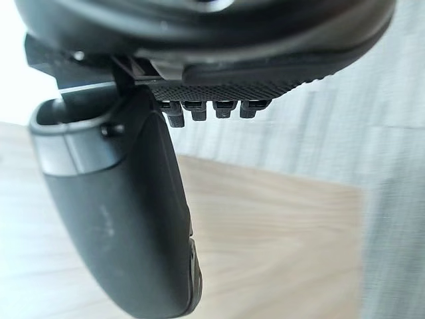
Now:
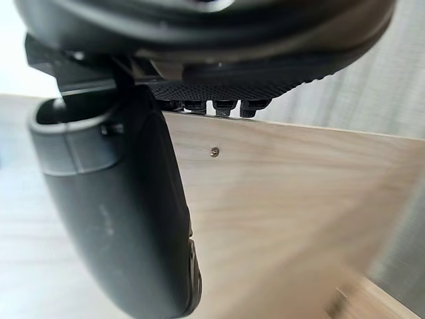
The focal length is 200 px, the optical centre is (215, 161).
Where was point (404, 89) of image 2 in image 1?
[374, 152]
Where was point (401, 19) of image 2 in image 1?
[364, 90]
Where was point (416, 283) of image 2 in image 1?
out of view
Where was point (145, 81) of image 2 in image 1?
on the gripper
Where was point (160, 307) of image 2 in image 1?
on the gripper
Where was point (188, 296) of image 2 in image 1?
on the gripper
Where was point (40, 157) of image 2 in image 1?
on the gripper
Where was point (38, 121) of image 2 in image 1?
on the gripper
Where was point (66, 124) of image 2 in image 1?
on the gripper
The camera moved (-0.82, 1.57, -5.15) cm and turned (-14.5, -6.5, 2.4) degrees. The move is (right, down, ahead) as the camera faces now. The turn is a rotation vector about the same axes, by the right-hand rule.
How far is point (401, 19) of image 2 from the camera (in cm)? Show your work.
In image 1: (364, 90)
Lens distortion: too large to triangulate
Depth by eye ≈ 52.9 cm
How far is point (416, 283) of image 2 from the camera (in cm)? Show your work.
In image 1: out of view, so can't triangulate
Depth by eye ≈ 50.3 cm
